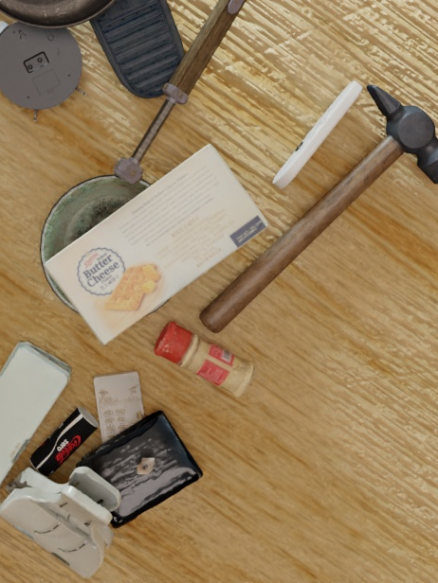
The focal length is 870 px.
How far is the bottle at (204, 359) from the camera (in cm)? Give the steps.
Edge pixels: (159, 335), (249, 383)
Real span ≈ 11.1 cm
Span in the image = √((249 − 159)² + (383 − 335)²) = 102 px
Depth = focal length × real span / span in the image = 870 × 11.1 / 102 = 94.7 cm
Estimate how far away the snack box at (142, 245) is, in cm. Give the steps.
Edge pixels: (72, 306), (241, 183)
Real span ≈ 21.2 cm
Span in the image = √((241 − 72)² + (306 − 183)²) = 209 px
Depth = focal length × real span / span in the image = 870 × 21.2 / 209 = 88.2 cm
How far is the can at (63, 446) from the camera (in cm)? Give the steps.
Edge pixels: (90, 413), (35, 471)
Real span ≈ 8.7 cm
Span in the image = √((90 − 35)² + (471 − 413)²) = 80 px
Depth = focal length × real span / span in the image = 870 × 8.7 / 80 = 94.6 cm
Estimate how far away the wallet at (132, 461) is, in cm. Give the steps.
Edge pixels: (111, 524), (200, 468)
Real span ≈ 11.4 cm
Span in the image = √((200 − 111)² + (524 − 468)²) = 105 px
Depth = focal length × real span / span in the image = 870 × 11.4 / 105 = 94.5 cm
